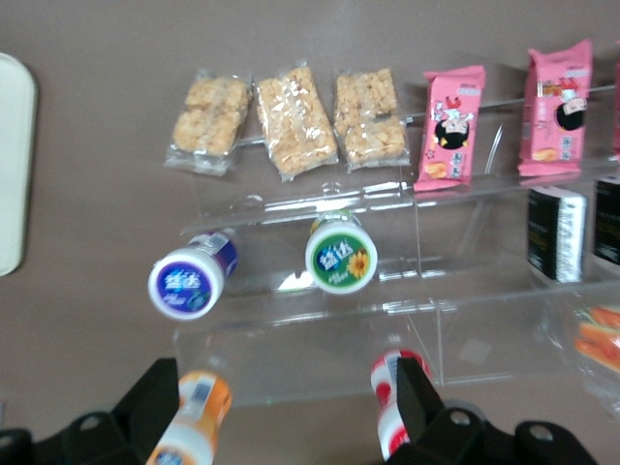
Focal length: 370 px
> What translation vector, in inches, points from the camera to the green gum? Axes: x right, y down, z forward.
(0.8, 0.7, 11.2)
